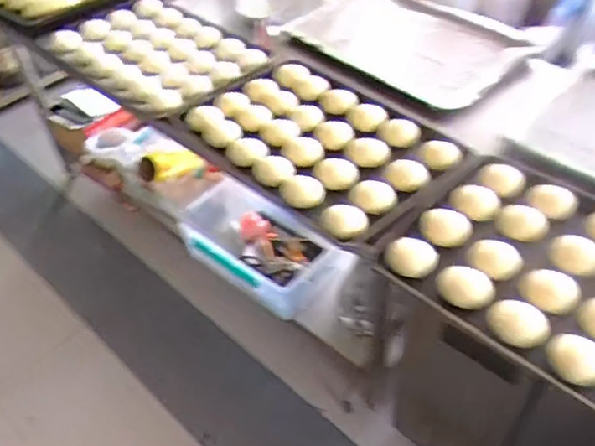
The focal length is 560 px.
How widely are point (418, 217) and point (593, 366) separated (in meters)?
0.382

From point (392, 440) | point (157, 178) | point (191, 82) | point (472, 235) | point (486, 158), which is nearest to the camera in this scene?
point (472, 235)

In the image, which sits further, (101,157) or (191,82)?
(101,157)

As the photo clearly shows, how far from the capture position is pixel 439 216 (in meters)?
1.066

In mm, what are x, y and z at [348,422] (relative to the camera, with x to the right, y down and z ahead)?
(155, 613, 1730)

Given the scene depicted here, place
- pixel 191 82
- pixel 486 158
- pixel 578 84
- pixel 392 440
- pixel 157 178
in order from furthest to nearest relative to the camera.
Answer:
pixel 157 178 → pixel 392 440 → pixel 191 82 → pixel 578 84 → pixel 486 158

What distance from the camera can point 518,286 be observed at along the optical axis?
37.28 inches

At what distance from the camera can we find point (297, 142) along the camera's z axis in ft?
4.223

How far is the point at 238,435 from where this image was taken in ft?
5.528

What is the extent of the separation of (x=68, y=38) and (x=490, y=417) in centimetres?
154.0

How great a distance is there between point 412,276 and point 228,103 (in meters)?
0.654

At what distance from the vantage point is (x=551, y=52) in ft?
5.317

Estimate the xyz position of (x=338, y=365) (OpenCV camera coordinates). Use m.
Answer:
(0.124, 0.436, 1.723)

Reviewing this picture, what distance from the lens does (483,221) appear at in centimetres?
108.5

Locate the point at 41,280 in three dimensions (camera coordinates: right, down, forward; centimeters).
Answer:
(-97.0, 21.8, 213.7)

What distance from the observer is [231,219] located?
2121 mm

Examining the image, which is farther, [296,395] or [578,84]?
[296,395]

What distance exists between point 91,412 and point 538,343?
142.9 cm

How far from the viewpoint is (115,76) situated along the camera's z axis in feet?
4.811

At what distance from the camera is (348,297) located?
5.554 ft

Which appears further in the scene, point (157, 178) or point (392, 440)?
point (157, 178)

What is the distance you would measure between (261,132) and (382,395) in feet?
2.956

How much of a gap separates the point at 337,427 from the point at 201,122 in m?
1.008
